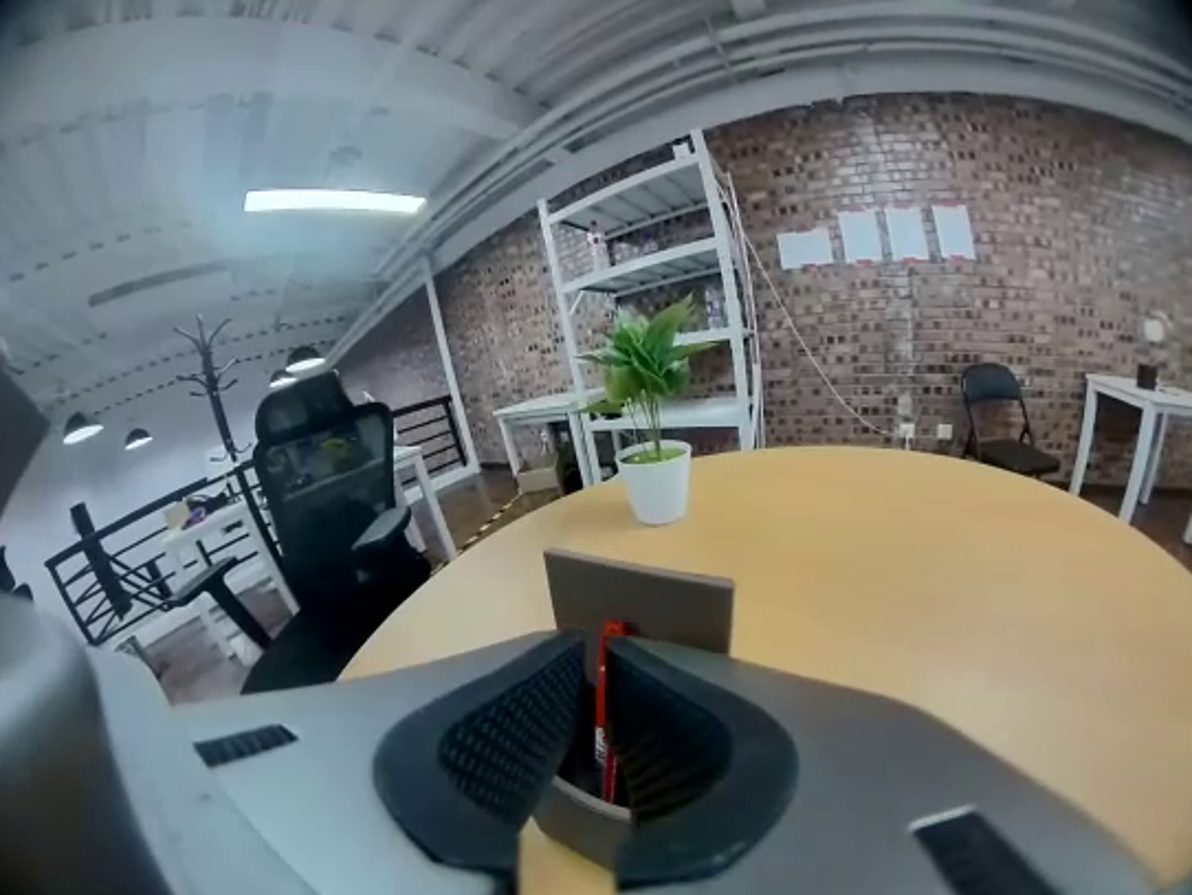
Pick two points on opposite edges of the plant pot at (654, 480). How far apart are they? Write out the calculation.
Actual size ≈ 8.6 cm
Edge pixels: (623, 482), (687, 482)
Apparent size = 687 − 623 = 64 px
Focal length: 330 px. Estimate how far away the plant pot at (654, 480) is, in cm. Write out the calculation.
Depth = focal length × actual size ÷ apparent size = 330 × 8.6 ÷ 64 = 44.3 cm
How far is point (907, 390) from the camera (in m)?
1.378
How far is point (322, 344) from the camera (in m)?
3.963
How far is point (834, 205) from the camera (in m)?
1.237
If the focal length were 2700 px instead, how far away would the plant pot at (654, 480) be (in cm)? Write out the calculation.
Depth = focal length × actual size ÷ apparent size = 2700 × 8.6 ÷ 64 = 362.8 cm
